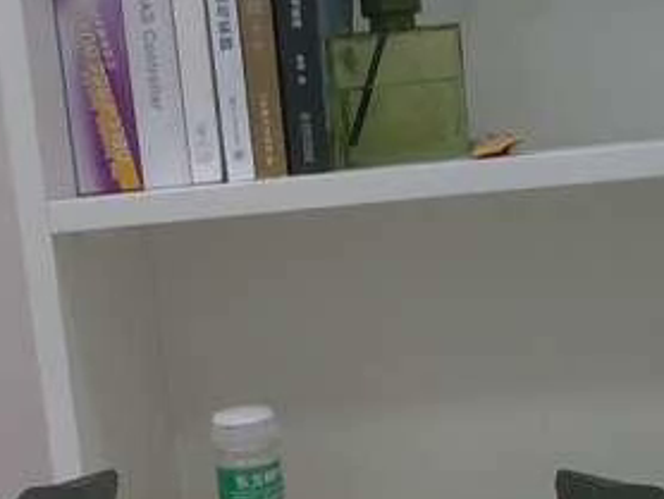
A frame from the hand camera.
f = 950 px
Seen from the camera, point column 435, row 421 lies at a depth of 31.0in.
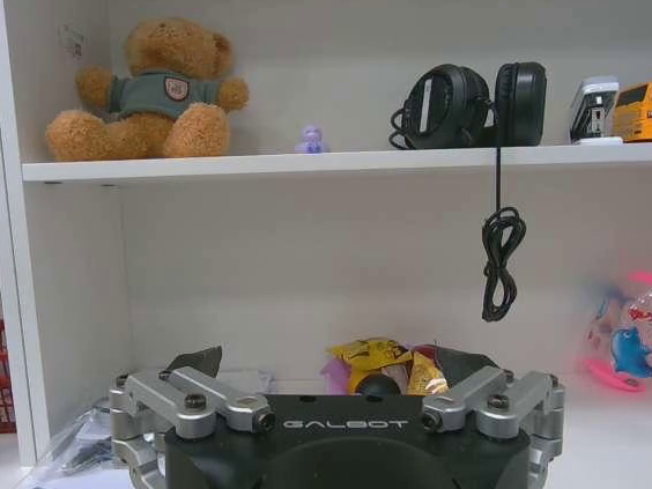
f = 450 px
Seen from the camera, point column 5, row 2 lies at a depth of 17.9in.
